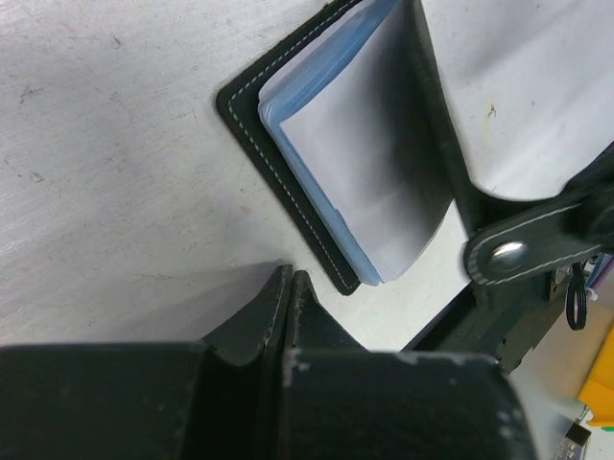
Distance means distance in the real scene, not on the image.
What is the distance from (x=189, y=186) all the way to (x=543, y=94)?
0.23 metres

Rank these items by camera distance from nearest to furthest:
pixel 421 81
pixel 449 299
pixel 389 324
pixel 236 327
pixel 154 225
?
pixel 236 327 < pixel 154 225 < pixel 421 81 < pixel 389 324 < pixel 449 299

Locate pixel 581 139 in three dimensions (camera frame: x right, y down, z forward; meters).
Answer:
(0.217, -0.074, 0.292)

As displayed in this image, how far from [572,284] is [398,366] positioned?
397 millimetres

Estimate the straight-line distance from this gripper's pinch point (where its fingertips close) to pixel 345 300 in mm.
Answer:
42

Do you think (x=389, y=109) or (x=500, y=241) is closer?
(x=500, y=241)

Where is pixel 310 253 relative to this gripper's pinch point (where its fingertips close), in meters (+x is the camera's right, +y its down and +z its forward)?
(0.007, -0.009, 0.008)

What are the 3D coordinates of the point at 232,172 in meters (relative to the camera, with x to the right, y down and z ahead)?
(-0.024, -0.021, 0.126)

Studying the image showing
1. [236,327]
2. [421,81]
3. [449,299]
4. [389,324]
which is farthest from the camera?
[449,299]

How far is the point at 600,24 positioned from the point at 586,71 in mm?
29

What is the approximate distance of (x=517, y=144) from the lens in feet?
0.77

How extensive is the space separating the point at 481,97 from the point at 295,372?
0.676ft

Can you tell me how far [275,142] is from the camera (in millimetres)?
124

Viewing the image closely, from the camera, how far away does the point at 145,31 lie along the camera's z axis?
3.87 inches

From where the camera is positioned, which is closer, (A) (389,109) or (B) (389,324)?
(A) (389,109)

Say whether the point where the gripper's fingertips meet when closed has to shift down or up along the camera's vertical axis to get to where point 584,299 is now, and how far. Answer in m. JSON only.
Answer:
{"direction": "down", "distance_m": 0.043}

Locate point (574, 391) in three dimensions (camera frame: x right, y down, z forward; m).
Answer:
(0.403, 0.235, 0.558)

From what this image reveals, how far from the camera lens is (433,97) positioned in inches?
5.42

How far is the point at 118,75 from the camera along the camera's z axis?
0.10 meters

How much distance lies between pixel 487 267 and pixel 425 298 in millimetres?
122

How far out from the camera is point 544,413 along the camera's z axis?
49.0cm

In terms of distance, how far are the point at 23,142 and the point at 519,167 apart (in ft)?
0.85

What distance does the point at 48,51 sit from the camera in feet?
0.29

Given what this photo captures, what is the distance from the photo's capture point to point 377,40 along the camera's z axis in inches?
5.15

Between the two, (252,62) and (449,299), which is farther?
(449,299)

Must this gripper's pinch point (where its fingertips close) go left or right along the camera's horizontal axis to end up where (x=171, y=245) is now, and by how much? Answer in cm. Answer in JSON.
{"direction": "left", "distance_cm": 3.8}

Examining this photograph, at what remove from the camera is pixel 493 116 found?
0.21 meters
